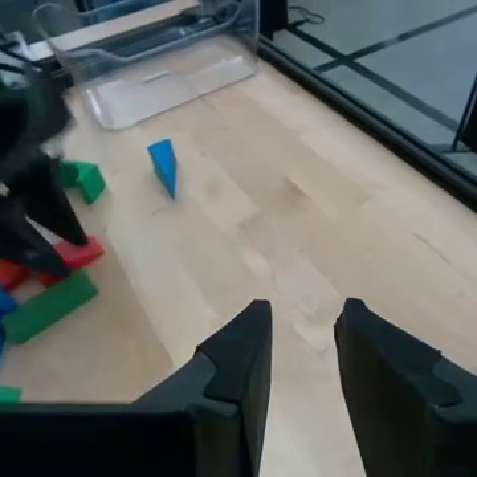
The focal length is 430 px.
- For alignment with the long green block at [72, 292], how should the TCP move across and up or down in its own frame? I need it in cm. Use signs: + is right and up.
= -17.5, -11.1
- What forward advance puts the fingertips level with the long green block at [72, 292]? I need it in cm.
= 22.3
